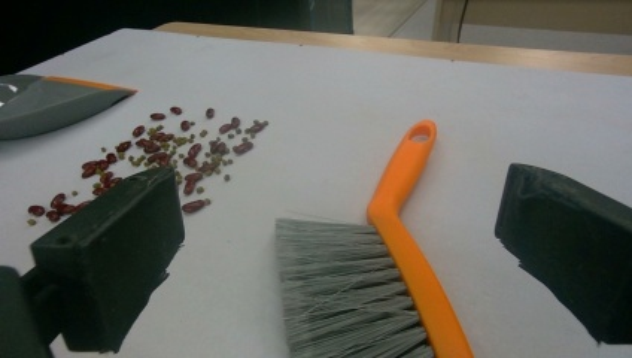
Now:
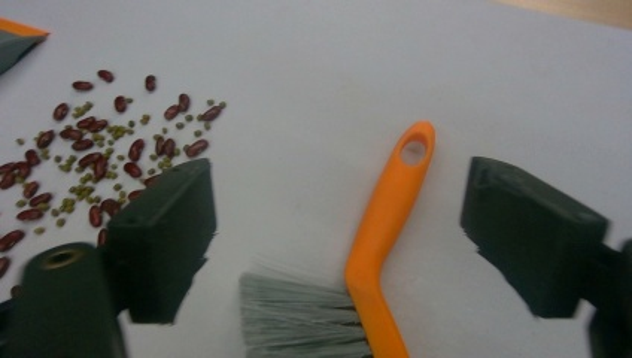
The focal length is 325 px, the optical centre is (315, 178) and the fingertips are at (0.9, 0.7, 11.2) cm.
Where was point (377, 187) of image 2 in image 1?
[392, 158]
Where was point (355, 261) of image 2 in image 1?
[377, 201]
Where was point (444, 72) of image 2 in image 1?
[441, 98]
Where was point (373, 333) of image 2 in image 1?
[396, 250]
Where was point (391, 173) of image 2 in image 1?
[403, 147]
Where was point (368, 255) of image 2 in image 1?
[388, 198]
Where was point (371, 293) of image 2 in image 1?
[393, 222]
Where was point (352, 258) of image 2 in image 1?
[374, 200]
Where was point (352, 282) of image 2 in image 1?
[375, 215]
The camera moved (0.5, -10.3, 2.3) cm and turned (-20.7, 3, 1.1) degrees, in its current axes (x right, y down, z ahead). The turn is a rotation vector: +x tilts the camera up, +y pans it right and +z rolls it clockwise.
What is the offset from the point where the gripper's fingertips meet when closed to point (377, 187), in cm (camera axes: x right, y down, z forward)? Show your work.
Match in image 1: (392, 158)
Lens distortion: small
Corrected for the turn = (392, 158) rotated by (20.7, -3, -1.1) degrees = (379, 31)
Parallax in y = 31 − 187 = -156 px
Pixels from centre = 31 − 178 = -147 px
Depth = (focal length × move down − pixels from centre × move ahead) / parallax = (325 × (-10.3) − (-147) × 2.3) / (-156) = (-3347.5 − (-338.1)) / (-156) = -3009.4 / (-156) = 19.3 cm
Right of the camera = (x − centre x) × depth / focal length = (377 − 315) × 19.3 / 325 = 3.7 cm
Down from the camera = (y − centre y) × depth / focal length = (187 − 178) × 19.3 / 325 = 0.5 cm
From the fingertips = (right, down, depth) − fingertips = (3.7, 0.5, 19.3) − (0.9, 0.7, 11.2) = (2.8, -0.2, 8.1) cm
Between the fingers? no
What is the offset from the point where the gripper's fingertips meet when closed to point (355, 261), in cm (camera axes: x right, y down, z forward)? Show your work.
Match in image 1: (377, 201)
Lens distortion: small
Corrected for the turn = (377, 201) rotated by (20.7, -3, -1.1) degrees = (361, 80)
Parallax in y = 80 − 261 = -181 px
Pixels from centre = 80 − 178 = -98 px
Depth = (focal length × move down − pixels from centre × move ahead) / parallax = (325 × (-10.3) − (-98) × 2.3) / (-181) = (-3347.5 − (-225.4)) / (-181) = -3122.1 / (-181) = 17.2 cm
Right of the camera = (x − centre x) × depth / focal length = (355 − 315) × 17.2 / 325 = 2.1 cm
Down from the camera = (y − centre y) × depth / focal length = (261 − 178) × 17.2 / 325 = 4.4 cm
From the fingertips = (right, down, depth) − fingertips = (2.1, 4.4, 17.2) − (0.9, 0.7, 11.2) = (1.2, 3.7, 6.0) cm
Between the fingers? no
